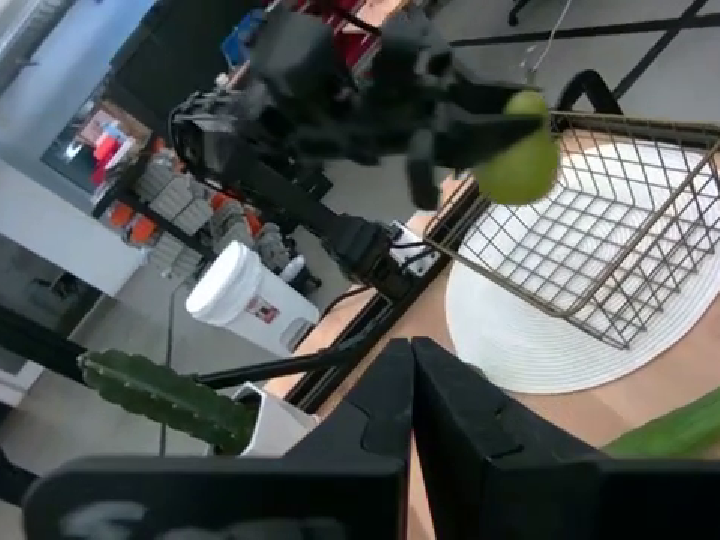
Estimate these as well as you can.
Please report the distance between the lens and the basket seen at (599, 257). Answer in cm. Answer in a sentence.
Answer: The camera is separated from the basket seen at (599, 257) by 57 cm.
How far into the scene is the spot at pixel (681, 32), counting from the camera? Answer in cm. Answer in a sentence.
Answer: Looking through the camera, the spot at pixel (681, 32) is about 198 cm away.
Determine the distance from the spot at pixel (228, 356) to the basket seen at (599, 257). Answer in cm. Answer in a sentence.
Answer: Taking depth into account, the spot at pixel (228, 356) and the basket seen at (599, 257) are 286 cm apart.
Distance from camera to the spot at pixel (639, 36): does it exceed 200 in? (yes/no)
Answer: no
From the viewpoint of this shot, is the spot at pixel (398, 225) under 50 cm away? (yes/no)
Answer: no
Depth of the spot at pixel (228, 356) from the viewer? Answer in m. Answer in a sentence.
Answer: The distance between the lens and the spot at pixel (228, 356) is 3.13 m.
